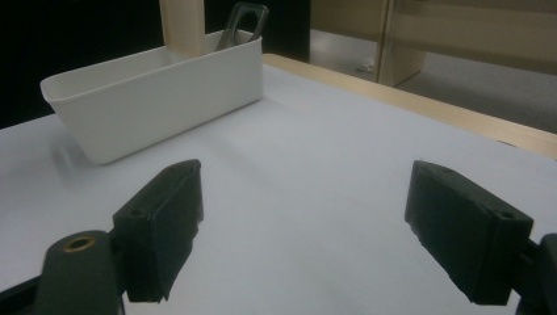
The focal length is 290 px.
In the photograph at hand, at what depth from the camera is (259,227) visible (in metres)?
0.26

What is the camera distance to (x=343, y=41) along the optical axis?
2905 mm

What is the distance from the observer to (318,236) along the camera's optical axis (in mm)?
248

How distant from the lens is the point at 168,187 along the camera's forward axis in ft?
0.26

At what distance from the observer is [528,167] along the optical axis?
293 mm

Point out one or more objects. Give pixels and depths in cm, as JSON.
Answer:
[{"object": "dark case", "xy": [242, 21], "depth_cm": 47.1}, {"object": "bin", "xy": [158, 99], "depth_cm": 35.0}]

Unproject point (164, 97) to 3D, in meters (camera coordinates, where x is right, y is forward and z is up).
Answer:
(-0.141, 0.355, 0.074)

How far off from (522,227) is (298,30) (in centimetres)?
132.2

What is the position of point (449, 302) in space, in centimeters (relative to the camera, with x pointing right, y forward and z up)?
(11.9, 19.6, -10.1)

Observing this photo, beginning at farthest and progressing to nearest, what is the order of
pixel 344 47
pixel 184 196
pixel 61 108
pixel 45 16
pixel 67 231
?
pixel 344 47, pixel 45 16, pixel 61 108, pixel 67 231, pixel 184 196

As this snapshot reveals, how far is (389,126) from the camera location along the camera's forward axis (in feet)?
1.23

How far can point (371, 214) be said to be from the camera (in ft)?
0.86

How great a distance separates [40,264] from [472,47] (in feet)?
5.84

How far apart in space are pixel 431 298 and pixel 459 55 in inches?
65.01

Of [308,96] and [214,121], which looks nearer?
[214,121]

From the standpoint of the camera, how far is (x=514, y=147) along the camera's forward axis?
320mm

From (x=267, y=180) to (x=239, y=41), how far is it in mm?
260

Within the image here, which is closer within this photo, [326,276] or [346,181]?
[326,276]
